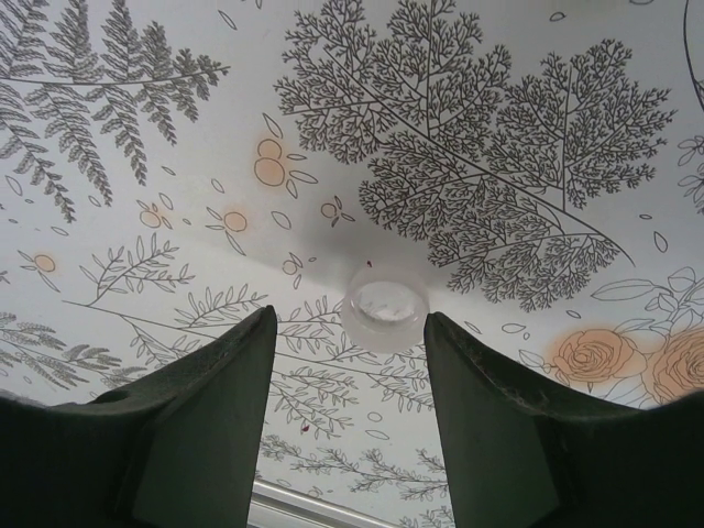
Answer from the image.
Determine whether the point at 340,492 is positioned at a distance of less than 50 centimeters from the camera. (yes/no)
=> Yes
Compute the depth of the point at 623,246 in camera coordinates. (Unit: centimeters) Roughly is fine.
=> 15 centimeters
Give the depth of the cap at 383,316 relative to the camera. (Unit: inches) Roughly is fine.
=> 7 inches
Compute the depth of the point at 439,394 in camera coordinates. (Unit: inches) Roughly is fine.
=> 5 inches
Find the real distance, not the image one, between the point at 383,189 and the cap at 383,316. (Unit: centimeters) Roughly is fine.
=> 5 centimeters
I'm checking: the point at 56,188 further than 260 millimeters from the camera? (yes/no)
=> No
